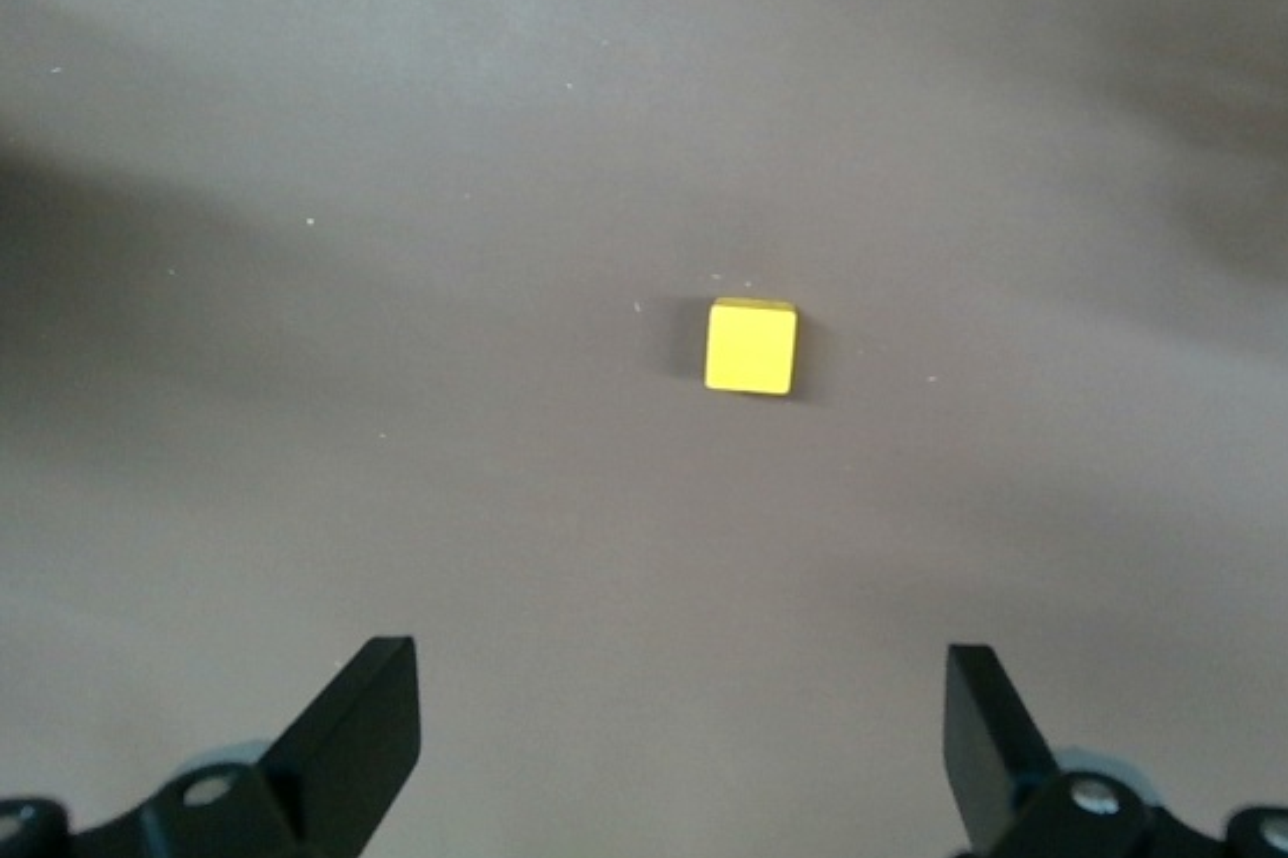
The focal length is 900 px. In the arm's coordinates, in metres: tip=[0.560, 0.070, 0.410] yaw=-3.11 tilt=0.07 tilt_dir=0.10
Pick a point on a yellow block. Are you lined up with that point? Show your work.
Yellow block: pixel (752, 333)
Where the gripper would land: (766, 363)
Error right in the picture ≈ -0.008 m
Error up in the picture ≈ 0.018 m
Picture right, in the arm's axes = (cos(yaw), sin(yaw)) = (cos(-3.11), sin(-3.11)) = (-1.000, -0.032)
Picture up, in the arm's axes = (-sin(yaw), cos(yaw)) = (0.032, -1.000)
Move = error right × picture right + error up × picture up = -0.008 × (-1.000, -0.032) + 0.018 × (0.032, -1.000) = (0.009, -0.018) m
Target = tip + move = (0.560, 0.070) + (0.009, -0.018) = (0.569, 0.052) m
Distance to move = √(0.009² + (-0.018)²) = 0.02012 m
Lined up (within 0.02 m)? 0.02012 ≥ 0.02, so no
